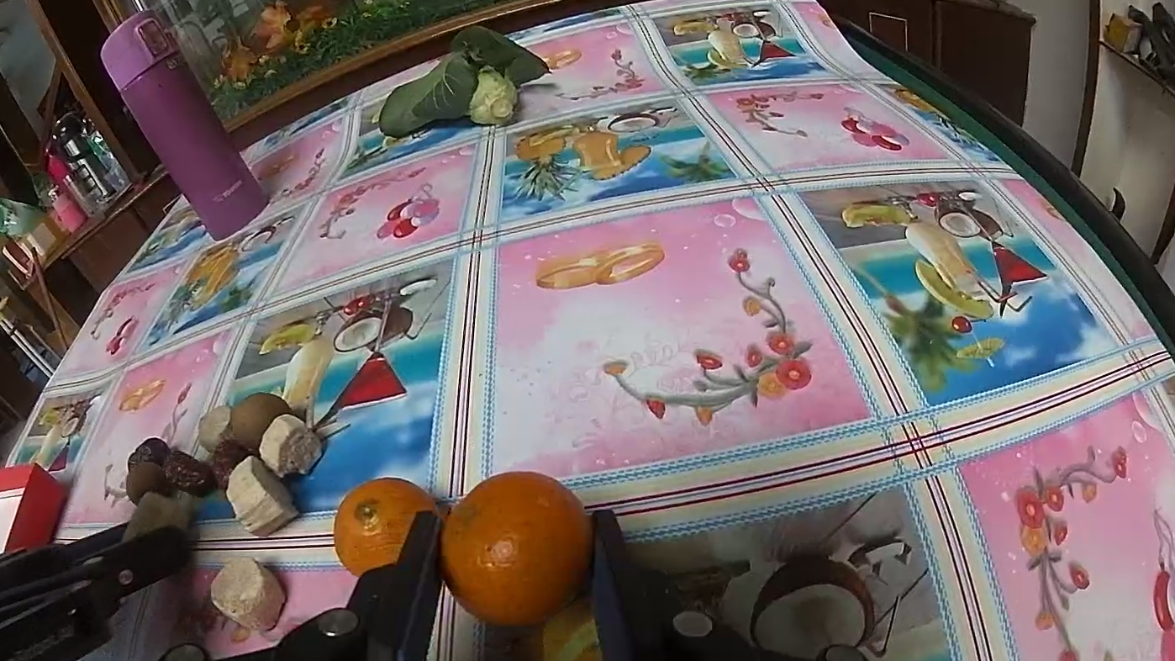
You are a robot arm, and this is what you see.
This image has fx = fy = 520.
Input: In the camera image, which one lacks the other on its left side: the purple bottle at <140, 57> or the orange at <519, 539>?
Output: The purple bottle.
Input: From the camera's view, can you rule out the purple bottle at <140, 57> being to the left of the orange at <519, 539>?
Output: No.
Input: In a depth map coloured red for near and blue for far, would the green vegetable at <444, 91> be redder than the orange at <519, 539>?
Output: No.
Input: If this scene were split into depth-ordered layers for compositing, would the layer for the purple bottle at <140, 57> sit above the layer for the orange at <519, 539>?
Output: No.
